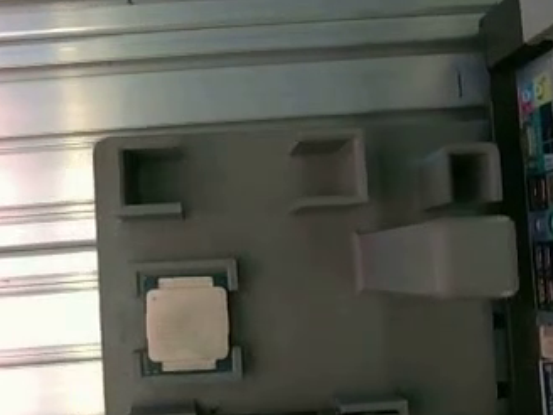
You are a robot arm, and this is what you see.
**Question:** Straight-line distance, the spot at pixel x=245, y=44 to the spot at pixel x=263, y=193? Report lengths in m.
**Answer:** 0.087

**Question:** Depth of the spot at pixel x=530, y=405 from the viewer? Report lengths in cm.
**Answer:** 37.5

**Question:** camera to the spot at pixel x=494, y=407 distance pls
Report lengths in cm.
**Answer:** 38.3

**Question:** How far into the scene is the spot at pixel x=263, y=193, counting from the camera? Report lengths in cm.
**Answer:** 37.2

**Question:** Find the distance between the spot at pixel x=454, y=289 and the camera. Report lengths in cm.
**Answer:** 24.1

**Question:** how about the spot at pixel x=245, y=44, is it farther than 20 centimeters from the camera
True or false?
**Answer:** True

